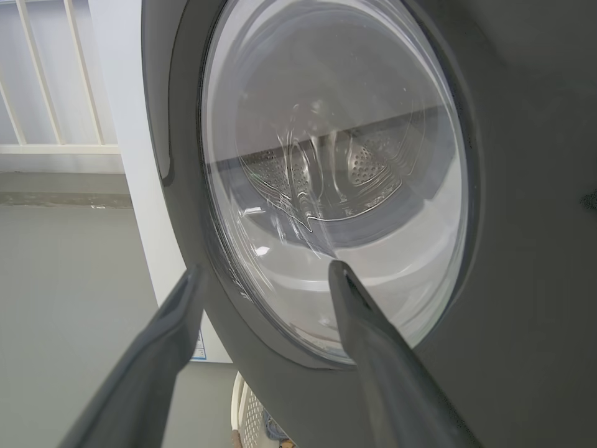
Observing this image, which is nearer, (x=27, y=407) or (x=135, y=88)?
(x=135, y=88)

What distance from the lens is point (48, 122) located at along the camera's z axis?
3.685 feet

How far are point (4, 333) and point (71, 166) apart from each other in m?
0.89

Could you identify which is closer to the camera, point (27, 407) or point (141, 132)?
point (141, 132)

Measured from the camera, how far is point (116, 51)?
335mm

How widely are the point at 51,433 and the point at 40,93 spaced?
1.18 metres

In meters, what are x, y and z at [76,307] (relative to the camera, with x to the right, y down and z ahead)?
(-0.554, 0.210, 0.724)

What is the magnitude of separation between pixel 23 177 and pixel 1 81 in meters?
0.42

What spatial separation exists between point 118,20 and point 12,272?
0.89 meters

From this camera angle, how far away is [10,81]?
3.370 feet

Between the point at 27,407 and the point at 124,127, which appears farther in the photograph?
the point at 27,407

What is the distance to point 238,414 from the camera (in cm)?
40.8

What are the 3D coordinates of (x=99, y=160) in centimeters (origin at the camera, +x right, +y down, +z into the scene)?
(-87.3, -27.5, 127.9)

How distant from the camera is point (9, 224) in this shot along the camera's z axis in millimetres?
1051

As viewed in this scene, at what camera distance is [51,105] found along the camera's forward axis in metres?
1.09

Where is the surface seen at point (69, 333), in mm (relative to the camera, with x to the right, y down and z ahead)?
(-520, 251, 657)

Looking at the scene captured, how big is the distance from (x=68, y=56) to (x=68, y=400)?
3.666 feet

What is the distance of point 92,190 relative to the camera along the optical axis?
119.4cm

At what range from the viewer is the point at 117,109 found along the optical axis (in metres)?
0.37

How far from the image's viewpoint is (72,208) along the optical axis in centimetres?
118.7

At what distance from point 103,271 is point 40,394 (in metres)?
0.37
